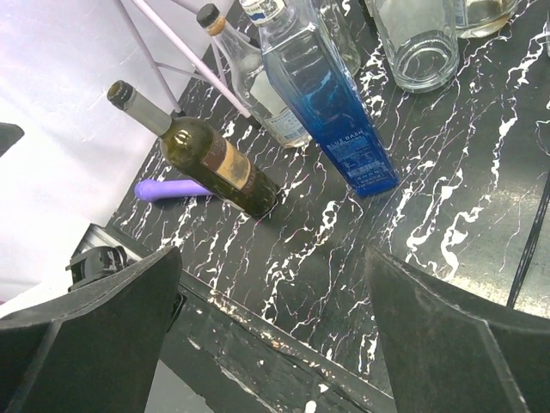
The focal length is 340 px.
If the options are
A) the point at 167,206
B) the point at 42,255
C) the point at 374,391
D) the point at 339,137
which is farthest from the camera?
the point at 42,255

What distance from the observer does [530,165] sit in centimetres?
39.1

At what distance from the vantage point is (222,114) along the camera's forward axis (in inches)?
29.10

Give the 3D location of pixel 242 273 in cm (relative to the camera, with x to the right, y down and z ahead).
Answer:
(-5.3, 10.2, 54.6)

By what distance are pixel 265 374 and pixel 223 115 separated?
0.521 metres

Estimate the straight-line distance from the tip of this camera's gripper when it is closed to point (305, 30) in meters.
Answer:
0.205

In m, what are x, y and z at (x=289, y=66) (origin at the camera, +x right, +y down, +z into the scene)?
(0.012, -0.123, 0.289)

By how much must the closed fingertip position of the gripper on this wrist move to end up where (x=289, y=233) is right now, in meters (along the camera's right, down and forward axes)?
(0.023, 0.017, 0.381)

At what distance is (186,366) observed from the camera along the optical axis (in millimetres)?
532

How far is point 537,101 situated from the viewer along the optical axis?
41.4 centimetres

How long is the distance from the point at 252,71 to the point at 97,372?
0.450 m

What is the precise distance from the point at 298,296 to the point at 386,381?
0.154 m

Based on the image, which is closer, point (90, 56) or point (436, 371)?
point (436, 371)

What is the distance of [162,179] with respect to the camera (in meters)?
0.762

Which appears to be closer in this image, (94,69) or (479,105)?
(479,105)

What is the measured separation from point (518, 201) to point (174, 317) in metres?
0.532

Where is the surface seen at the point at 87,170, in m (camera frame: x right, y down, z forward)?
(-0.444, -0.092, 0.789)

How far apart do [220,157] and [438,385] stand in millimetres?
395

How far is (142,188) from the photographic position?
708mm

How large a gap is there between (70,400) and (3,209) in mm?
807

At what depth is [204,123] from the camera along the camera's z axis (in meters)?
0.441

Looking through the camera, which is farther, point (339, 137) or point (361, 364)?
point (361, 364)

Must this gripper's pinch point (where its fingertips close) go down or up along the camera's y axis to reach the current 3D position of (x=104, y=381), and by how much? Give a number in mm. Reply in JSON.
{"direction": "down", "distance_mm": 24}

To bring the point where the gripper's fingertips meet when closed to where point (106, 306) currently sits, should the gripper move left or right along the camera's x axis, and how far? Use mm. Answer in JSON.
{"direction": "left", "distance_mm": 42}

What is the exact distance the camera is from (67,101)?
2.362 ft

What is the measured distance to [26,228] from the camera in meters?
0.728

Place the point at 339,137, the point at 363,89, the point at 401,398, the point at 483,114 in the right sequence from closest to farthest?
1. the point at 401,398
2. the point at 339,137
3. the point at 483,114
4. the point at 363,89
